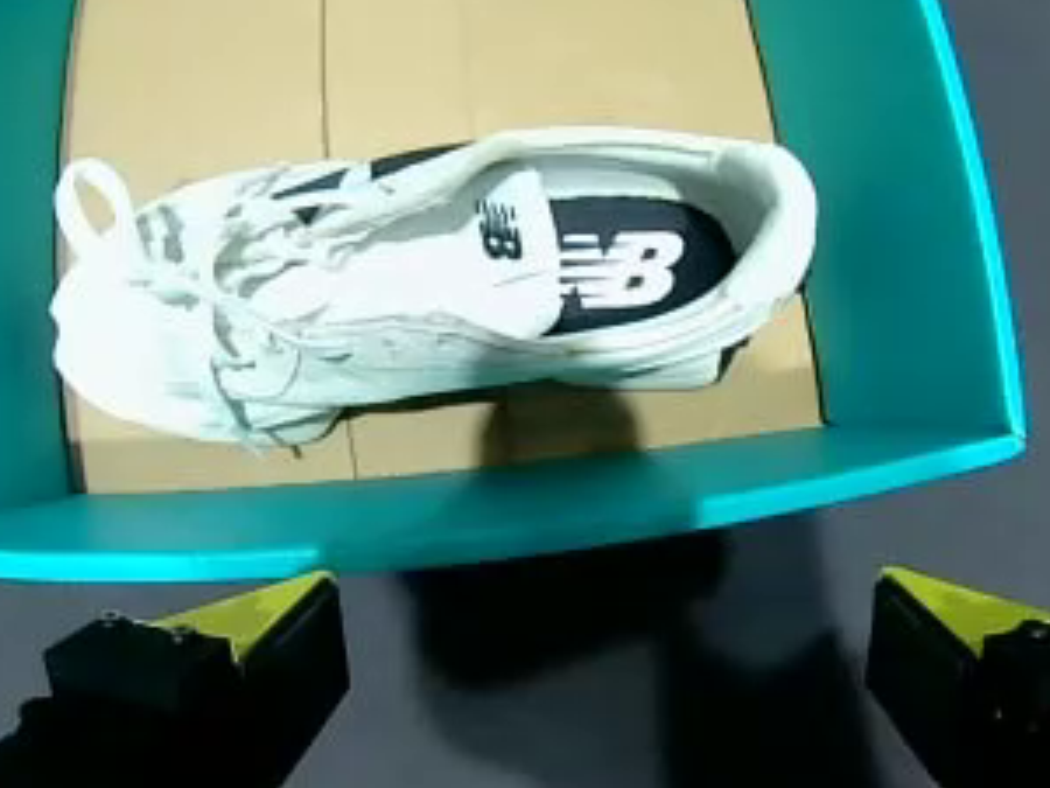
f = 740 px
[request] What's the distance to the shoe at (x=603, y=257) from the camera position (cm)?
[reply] ~27.5 cm.
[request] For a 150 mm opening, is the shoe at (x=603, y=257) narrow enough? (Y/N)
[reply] Y.
